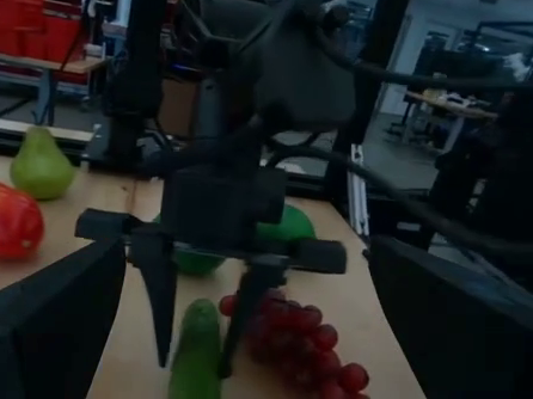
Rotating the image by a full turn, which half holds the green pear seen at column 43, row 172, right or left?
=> left
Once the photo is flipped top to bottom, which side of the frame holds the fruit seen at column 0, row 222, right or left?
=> left
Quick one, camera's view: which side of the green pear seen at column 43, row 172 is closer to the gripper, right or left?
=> right
